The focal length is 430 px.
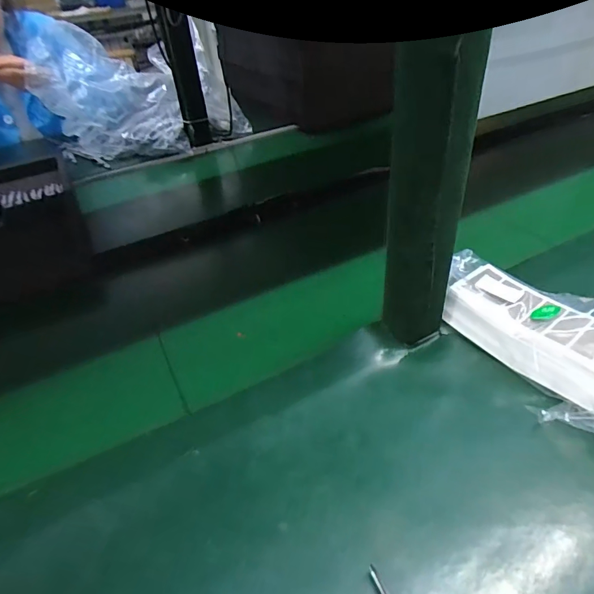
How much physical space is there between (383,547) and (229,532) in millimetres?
113

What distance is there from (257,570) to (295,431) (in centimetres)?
10.9

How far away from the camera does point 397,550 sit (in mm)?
304

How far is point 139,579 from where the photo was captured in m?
0.303

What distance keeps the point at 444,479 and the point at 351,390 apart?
0.107 meters

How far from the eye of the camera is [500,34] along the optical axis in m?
0.689

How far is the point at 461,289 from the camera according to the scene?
426 millimetres

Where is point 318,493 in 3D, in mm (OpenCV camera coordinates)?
(17, 153, 338)

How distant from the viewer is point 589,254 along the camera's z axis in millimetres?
536

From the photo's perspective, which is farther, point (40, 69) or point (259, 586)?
point (40, 69)

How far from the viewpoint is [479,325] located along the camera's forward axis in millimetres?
417

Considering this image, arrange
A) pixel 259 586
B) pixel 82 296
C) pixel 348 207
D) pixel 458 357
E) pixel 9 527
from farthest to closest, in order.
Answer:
pixel 348 207, pixel 82 296, pixel 458 357, pixel 9 527, pixel 259 586

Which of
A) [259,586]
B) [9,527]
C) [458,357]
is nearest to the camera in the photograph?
[259,586]

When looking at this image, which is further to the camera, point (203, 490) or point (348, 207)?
point (348, 207)

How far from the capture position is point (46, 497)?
35.4 centimetres

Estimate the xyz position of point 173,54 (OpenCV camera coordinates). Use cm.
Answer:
(-22.5, -44.4, 79.2)

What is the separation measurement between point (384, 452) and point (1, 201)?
2.370 feet

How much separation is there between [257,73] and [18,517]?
957mm

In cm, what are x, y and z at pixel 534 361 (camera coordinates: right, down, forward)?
(21.0, 5.7, 38.4)

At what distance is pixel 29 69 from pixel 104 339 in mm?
480

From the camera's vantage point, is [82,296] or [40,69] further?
[40,69]

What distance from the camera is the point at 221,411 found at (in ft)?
1.327

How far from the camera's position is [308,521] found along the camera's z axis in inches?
12.78
